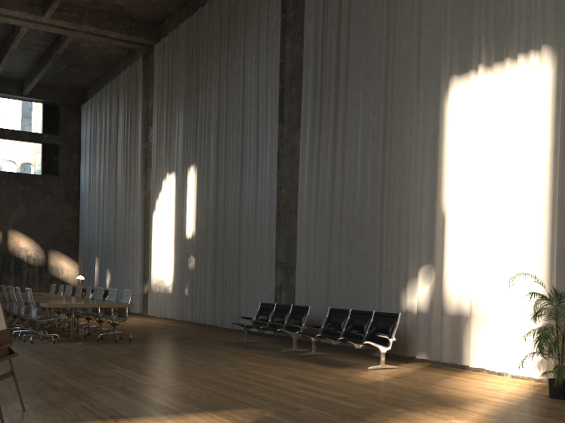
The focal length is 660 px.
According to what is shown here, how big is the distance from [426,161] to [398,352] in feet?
10.3

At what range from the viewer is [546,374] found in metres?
7.80

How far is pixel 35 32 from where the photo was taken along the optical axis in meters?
22.6

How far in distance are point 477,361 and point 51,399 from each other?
599 cm

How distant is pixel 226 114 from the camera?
17.0 m

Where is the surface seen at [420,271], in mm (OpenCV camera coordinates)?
(2189, 967, 10608)

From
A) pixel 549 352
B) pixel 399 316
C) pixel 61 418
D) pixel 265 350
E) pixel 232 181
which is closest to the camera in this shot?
pixel 61 418

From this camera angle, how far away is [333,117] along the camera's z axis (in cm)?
1302

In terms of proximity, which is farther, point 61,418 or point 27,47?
point 27,47

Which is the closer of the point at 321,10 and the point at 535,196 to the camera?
the point at 535,196

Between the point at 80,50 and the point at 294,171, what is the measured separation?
13327 mm

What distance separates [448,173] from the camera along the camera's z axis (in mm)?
10310

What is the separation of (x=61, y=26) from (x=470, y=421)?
1870 cm

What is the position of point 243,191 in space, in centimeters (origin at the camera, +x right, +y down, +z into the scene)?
(-93, -47, 1597)

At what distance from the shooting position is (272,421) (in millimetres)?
5749

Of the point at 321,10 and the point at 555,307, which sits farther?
the point at 321,10

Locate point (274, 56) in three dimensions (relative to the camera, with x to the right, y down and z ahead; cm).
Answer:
(-19, -340, 1519)

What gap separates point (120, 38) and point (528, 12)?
15307 mm

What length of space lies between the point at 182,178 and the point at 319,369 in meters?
10.7

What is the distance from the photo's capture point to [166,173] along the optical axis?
801 inches

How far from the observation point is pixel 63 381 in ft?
24.9

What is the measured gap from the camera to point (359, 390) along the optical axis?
300 inches

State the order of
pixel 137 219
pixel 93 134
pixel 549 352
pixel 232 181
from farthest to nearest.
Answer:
pixel 93 134
pixel 137 219
pixel 232 181
pixel 549 352
